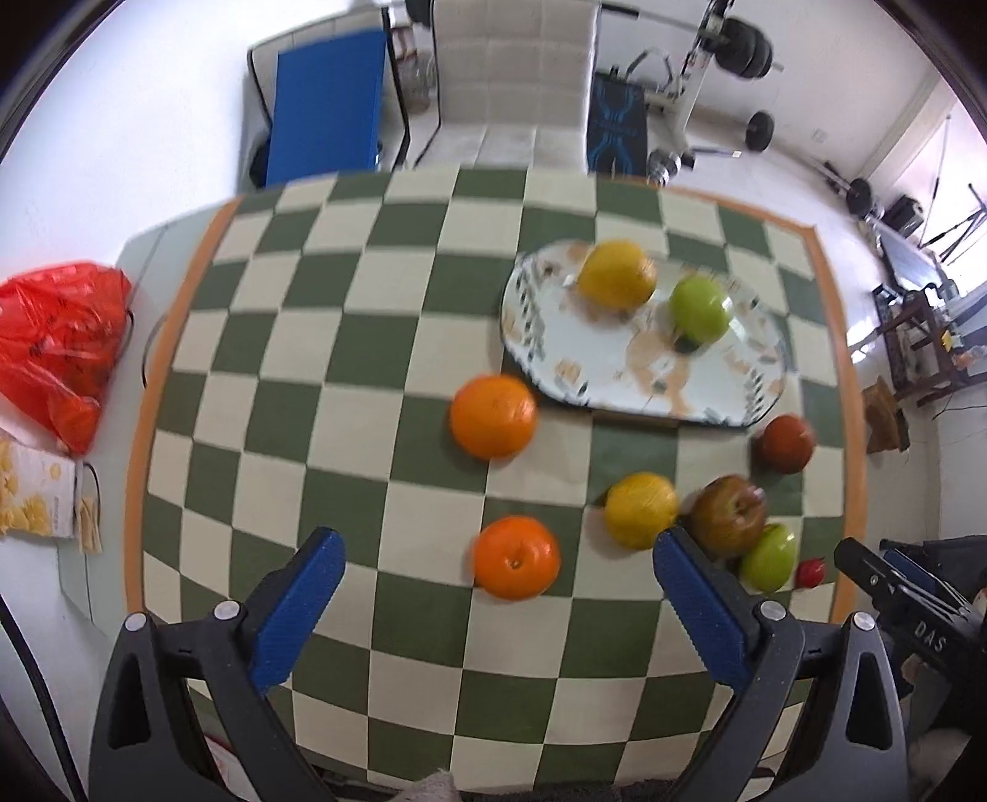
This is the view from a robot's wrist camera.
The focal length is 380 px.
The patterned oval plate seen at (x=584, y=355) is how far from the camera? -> Roughly 30.4 cm
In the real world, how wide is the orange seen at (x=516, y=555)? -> Roughly 5.9 cm
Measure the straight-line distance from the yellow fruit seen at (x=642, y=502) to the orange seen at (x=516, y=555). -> Roughly 9.2 cm
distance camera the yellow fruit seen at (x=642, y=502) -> Roughly 23.7 cm
